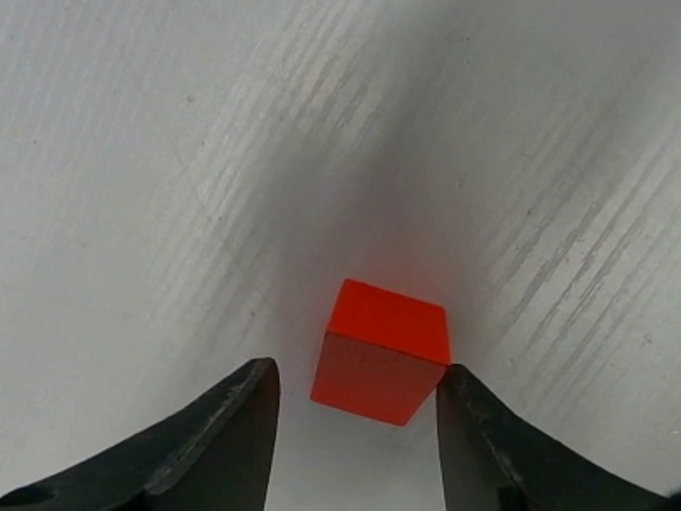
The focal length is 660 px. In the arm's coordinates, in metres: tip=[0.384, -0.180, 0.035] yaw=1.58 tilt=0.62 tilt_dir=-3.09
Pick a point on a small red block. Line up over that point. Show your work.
Small red block: pixel (385, 354)
Spot straight below the gripper: (357, 376)
Offset right in the picture: about 0.007 m
Offset up in the picture: about 0.009 m
Picture right, in the arm's axes = (cos(yaw), sin(yaw)) = (cos(1.58), sin(1.58)) = (-0.009, 1.000)
Picture up, in the arm's axes = (-sin(yaw), cos(yaw)) = (-1.000, -0.009)
Move = offset right * picture right + offset up * picture up = 0.007 * (-0.009, 1.000) + 0.009 * (-1.000, -0.009) = (-0.009, 0.007) m
Target = tip + move = (0.384, -0.180) + (-0.009, 0.007) = (0.375, -0.173) m
Distance to move = sqrt((-0.009)^2 + 0.007^2) = 0.011 m
Already lined up (within 0.02 m)? 0.011 < 0.02, so yes
